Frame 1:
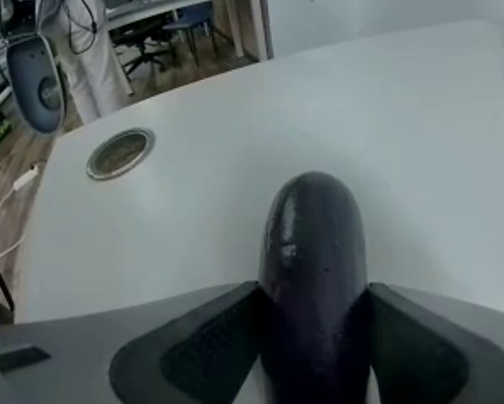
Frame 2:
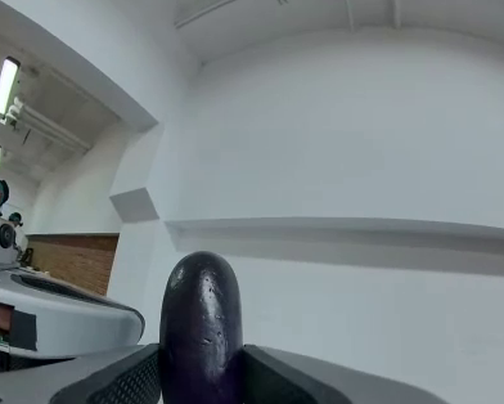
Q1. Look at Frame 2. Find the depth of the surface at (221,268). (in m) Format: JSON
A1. {"value_m": 0.105}

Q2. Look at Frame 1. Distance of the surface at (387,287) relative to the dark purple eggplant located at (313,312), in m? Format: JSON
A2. {"value_m": 0.032}

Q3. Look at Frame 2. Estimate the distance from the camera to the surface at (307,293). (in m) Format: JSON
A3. {"value_m": 0.852}

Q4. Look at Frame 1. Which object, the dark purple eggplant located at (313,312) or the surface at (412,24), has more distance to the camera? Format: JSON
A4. {"value": "surface at (412,24)"}

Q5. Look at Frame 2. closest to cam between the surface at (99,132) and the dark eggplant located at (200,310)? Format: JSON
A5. {"value": "dark eggplant located at (200,310)"}

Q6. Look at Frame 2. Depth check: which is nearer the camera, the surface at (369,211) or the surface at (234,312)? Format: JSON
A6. {"value": "surface at (234,312)"}

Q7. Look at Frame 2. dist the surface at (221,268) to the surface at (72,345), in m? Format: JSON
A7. {"value_m": 0.094}

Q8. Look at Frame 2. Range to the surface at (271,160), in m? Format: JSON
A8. {"value_m": 1.071}

